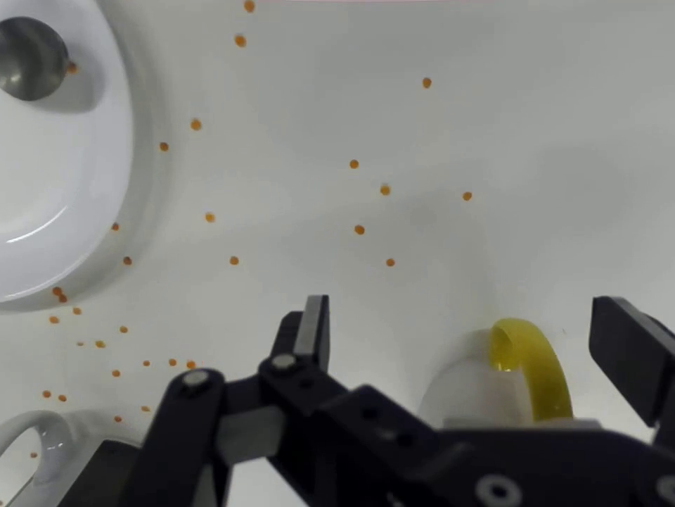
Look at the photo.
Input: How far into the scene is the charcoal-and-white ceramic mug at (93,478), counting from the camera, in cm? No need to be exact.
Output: It's 26cm away.
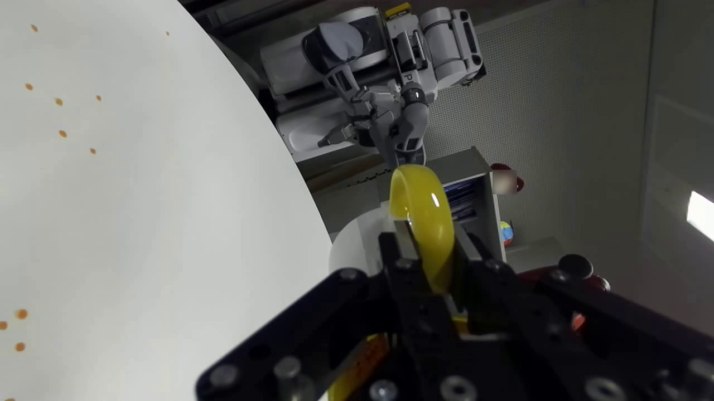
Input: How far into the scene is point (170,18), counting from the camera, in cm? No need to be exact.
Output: It's 46cm away.
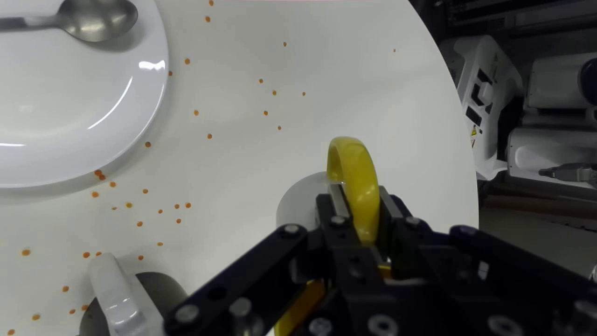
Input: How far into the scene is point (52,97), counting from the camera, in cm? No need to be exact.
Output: It's 23cm away.
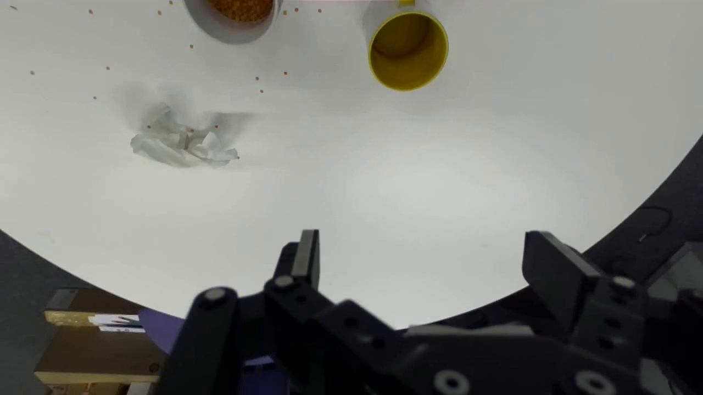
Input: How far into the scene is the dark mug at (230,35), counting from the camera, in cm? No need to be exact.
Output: It's 38cm away.
